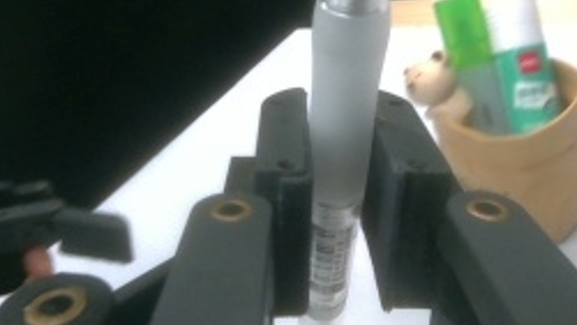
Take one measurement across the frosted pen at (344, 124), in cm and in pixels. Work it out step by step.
True size ≈ 1.1 cm
Opposite edges: (310, 123), (373, 126)
Size in pixels = √((373 - 310)² + (126 - 123)²) = 63 px
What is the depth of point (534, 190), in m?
0.237
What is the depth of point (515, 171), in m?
0.234
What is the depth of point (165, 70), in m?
1.253
